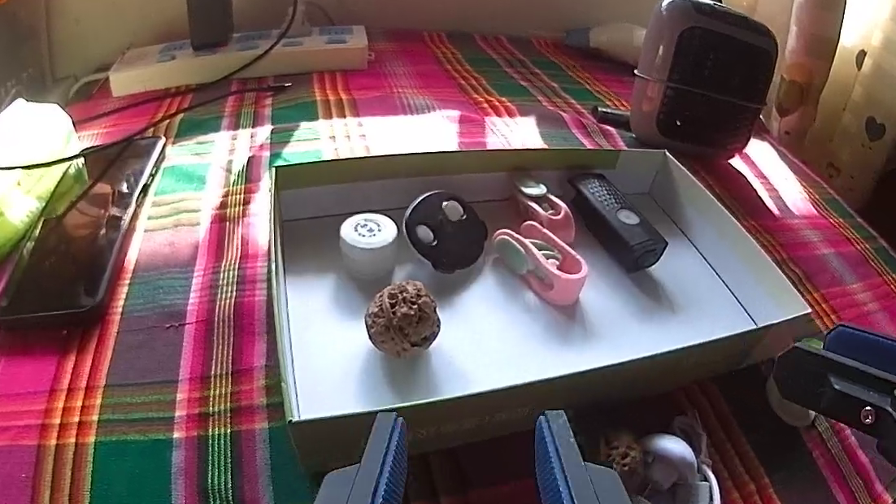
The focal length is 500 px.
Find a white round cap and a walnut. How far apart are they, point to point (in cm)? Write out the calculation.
White round cap: at (369, 245), depth ≈ 22.0 cm
Walnut: at (403, 320), depth ≈ 18.5 cm
Gap across the image ≈ 3.8 cm
Depth gap = 22.0 − 18.5 = 3.5 cm
Straight-line distance = √(gap across the image² + depth gap²) = √(3.8² + 3.5²) = 5.2 cm
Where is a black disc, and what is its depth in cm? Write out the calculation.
Position in the image: (446, 232)
Opposite edges: (414, 200), (476, 261)
Size in the image = √((476 − 414)² + (261 − 200)²) = 87 px
True size ≈ 4.2 cm
Distance from the camera = focal length × true size ÷ size in the image = 500 × 4.2 ÷ 87 = 24.1 cm
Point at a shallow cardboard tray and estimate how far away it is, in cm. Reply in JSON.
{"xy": [715, 267], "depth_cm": 27.5}
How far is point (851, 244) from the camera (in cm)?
34.6
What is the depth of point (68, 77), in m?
0.396
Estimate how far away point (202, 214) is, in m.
0.252
